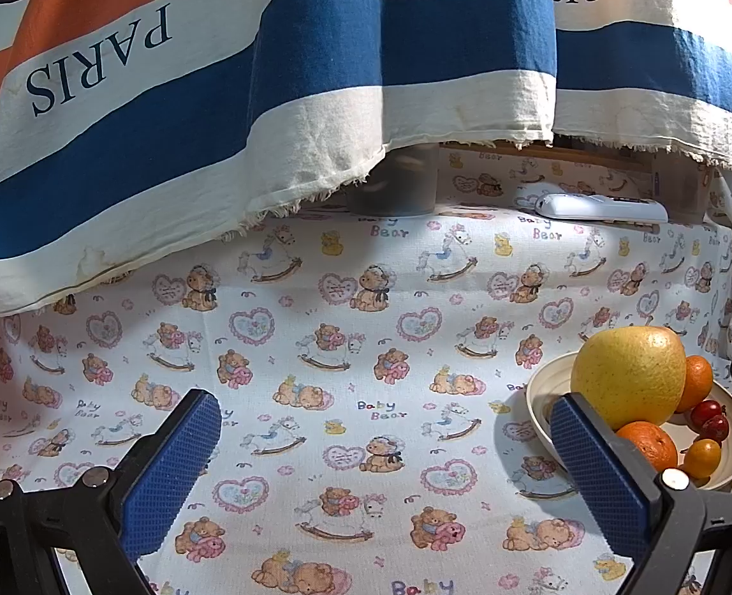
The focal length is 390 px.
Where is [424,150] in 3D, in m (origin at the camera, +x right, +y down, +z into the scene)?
(0.046, -0.116, 0.294)

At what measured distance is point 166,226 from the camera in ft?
0.726

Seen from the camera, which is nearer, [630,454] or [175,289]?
[630,454]

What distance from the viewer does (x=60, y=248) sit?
0.684 ft

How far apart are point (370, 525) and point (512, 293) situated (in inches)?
8.36

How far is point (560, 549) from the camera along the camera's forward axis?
0.527 ft

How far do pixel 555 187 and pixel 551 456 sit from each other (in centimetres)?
30.2

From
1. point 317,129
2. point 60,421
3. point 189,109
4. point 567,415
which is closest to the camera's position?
point 567,415

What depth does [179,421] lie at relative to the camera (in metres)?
0.087

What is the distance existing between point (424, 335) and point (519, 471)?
0.134 metres

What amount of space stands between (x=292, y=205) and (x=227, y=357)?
6.72 inches

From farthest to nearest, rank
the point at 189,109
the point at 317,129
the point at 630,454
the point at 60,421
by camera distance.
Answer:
the point at 60,421
the point at 189,109
the point at 317,129
the point at 630,454

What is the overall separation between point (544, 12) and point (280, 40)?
175mm

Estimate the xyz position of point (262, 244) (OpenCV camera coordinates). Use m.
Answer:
(-0.076, -0.038, 0.276)

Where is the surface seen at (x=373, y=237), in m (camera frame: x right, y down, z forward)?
(0.005, -0.043, 0.284)

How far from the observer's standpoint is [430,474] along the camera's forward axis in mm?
233

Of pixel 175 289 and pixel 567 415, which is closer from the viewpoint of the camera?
pixel 567 415

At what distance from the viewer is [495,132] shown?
8.57 inches

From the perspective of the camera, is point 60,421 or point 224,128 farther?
point 60,421

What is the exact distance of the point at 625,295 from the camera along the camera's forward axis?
0.332 metres

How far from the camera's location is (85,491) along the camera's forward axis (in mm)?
58

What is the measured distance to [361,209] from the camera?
0.308m

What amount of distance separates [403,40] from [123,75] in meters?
0.192
